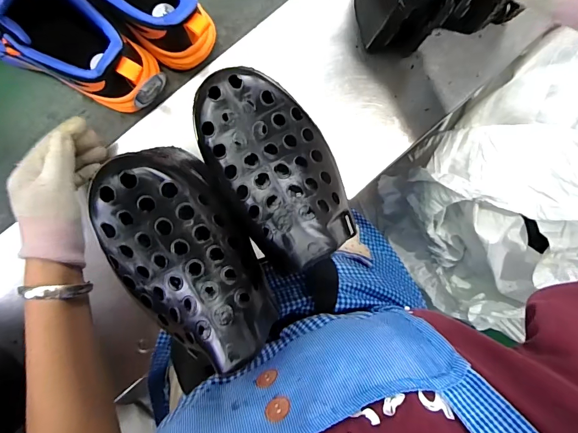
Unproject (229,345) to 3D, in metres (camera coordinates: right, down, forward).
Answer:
(-0.034, 0.075, 0.216)

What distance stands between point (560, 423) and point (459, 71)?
1.424 ft

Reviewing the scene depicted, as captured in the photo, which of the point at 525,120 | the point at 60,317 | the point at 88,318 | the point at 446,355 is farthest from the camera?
the point at 525,120

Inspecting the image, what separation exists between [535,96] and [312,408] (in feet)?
1.961

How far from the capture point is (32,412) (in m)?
0.335

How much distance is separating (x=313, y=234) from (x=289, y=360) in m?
0.102

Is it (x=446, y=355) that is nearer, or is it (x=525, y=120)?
(x=446, y=355)

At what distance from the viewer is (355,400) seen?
218mm

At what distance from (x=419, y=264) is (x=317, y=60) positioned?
54.9cm

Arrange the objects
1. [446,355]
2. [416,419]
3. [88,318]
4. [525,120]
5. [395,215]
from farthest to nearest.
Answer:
[395,215]
[525,120]
[88,318]
[446,355]
[416,419]

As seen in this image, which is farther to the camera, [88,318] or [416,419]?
[88,318]

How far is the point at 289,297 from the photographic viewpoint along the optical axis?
392 millimetres

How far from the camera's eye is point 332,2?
1.519ft

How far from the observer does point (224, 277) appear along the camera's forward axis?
0.227 meters

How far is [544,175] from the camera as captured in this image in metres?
0.576

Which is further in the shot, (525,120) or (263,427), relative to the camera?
(525,120)

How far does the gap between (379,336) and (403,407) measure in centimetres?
5.0

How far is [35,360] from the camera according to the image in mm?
335

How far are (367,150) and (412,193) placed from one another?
24.0 cm

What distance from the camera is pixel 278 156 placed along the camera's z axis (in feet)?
0.826

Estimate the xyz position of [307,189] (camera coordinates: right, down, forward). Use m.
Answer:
(0.013, -0.018, 0.248)

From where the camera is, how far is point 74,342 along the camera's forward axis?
0.357 meters

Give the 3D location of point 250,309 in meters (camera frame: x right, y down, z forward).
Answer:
(-0.024, 0.057, 0.229)
